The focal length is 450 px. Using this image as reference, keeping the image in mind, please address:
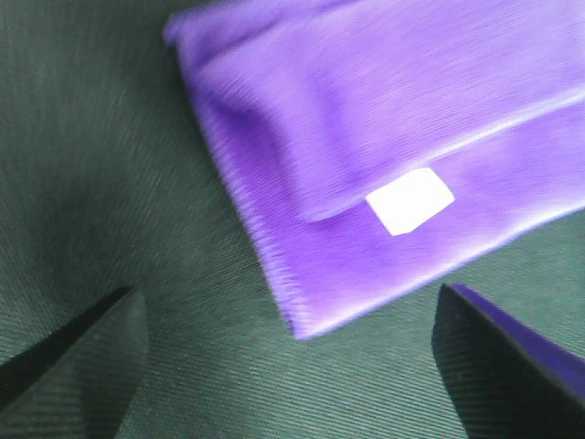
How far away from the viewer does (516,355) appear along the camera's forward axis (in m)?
0.084

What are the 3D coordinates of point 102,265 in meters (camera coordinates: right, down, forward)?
(-0.059, 0.021, 0.142)

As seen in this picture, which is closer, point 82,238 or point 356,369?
point 82,238

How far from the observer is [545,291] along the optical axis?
22.9cm

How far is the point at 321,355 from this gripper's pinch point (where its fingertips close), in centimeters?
6.6

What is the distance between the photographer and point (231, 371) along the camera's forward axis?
0.164 metres

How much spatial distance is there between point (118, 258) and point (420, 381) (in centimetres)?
14.1

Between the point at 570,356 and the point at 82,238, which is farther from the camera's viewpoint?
the point at 82,238

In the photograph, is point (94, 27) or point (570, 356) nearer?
point (570, 356)

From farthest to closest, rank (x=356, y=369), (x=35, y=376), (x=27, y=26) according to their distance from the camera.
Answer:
(x=356, y=369)
(x=27, y=26)
(x=35, y=376)

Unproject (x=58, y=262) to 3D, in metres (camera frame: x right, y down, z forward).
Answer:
(-0.070, 0.019, 0.136)

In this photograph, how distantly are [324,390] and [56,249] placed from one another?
11.4 centimetres

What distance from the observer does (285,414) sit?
6.90 inches

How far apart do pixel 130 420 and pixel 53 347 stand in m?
0.080

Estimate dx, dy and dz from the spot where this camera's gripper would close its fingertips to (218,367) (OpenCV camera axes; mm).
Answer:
(-26, 28, 41)

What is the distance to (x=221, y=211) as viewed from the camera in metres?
0.155

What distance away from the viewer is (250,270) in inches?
6.39

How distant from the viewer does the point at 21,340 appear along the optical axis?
135 millimetres

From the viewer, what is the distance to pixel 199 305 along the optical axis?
0.511 feet

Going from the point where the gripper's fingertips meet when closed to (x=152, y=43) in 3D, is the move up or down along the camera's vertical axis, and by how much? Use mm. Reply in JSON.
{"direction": "up", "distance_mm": 80}

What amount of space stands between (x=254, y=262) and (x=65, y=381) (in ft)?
0.288

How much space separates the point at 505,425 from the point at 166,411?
0.365ft

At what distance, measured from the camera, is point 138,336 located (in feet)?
0.369

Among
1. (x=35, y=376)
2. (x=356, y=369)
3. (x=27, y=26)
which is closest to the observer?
(x=35, y=376)

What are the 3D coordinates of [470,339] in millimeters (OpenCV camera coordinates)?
(40, 31, 101)

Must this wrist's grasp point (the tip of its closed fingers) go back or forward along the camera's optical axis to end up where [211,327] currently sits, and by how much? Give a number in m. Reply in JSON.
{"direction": "forward", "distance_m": 0.038}
